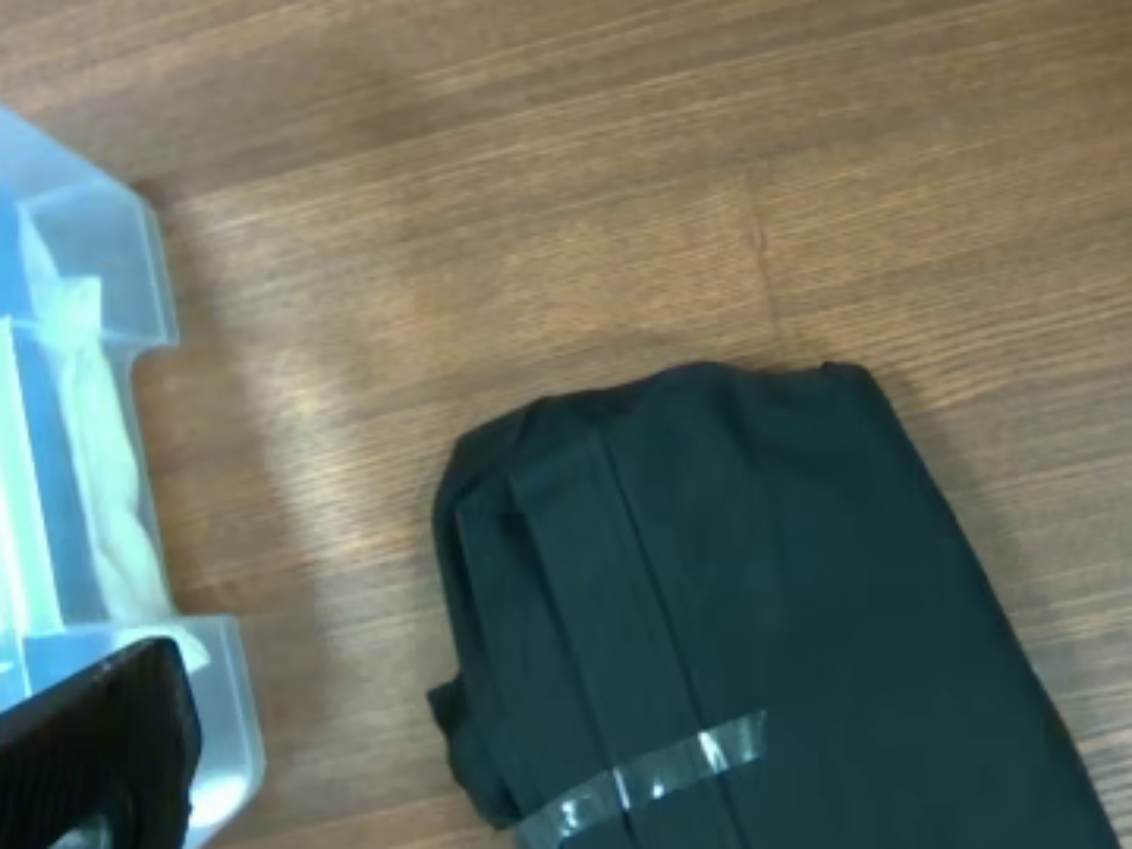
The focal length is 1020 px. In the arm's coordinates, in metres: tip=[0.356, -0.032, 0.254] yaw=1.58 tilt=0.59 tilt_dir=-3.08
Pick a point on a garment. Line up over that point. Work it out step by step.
Garment: at (705, 561)
Where the gripper would land: (735, 547)
Gap right in the image ~ -0.009 m
Gap up in the image ~ -0.004 m
Image right, in the arm's axes = (cos(yaw), sin(yaw)) = (cos(1.58), sin(1.58)) = (-0.009, 1.000)
Image up, in the arm's axes = (-sin(yaw), cos(yaw)) = (-1.000, -0.009)
Move = gap right * image right + gap up * image up = -0.009 * (-0.009, 1.000) + (-0.004) * (-1.000, -0.009) = (0.004, -0.009) m
New position = tip + move = (0.356, -0.032) + (0.004, -0.009) = (0.360, -0.041) m
Distance to move = sqrt(0.004**2 + (-0.009)**2) = 0.010 m
Already lined up (within 0.02 m)? 0.010 < 0.02, so yes
